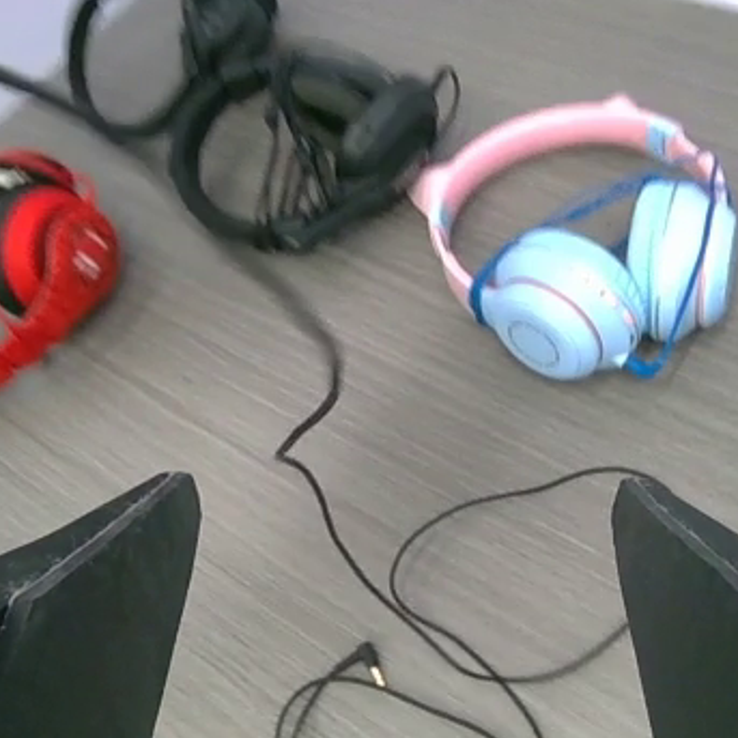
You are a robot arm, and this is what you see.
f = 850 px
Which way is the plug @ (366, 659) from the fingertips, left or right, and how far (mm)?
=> Left 24 millimeters.
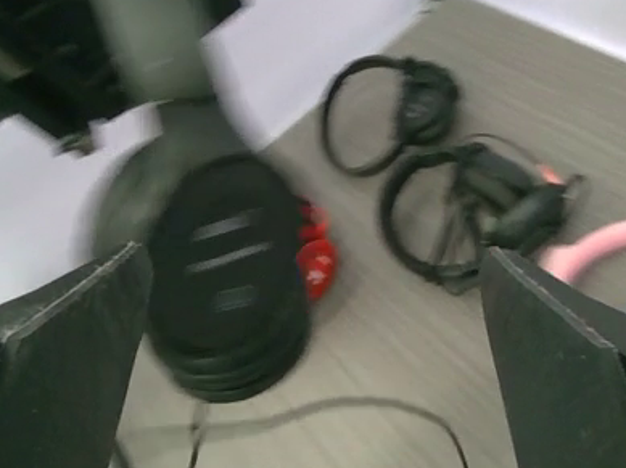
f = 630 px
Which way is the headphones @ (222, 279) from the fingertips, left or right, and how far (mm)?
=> Left 28 millimeters.
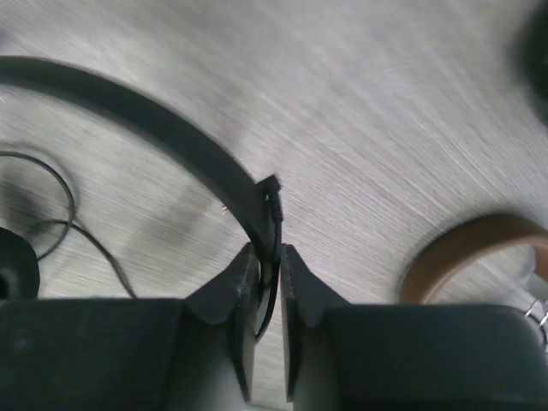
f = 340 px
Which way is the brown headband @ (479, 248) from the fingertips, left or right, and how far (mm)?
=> Right 159 millimeters.
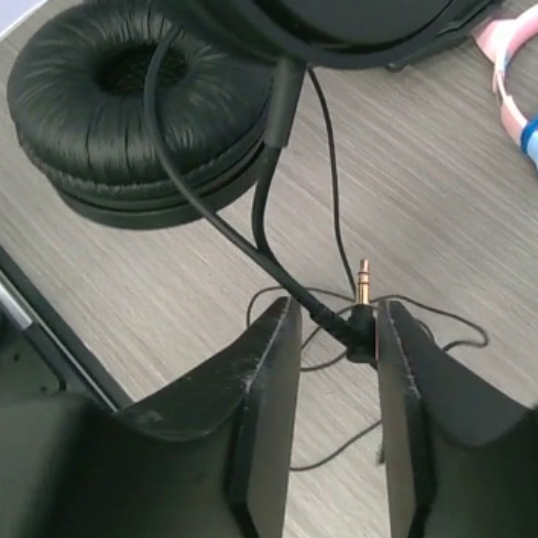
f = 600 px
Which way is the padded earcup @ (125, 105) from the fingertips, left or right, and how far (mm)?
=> Left 52 millimeters.
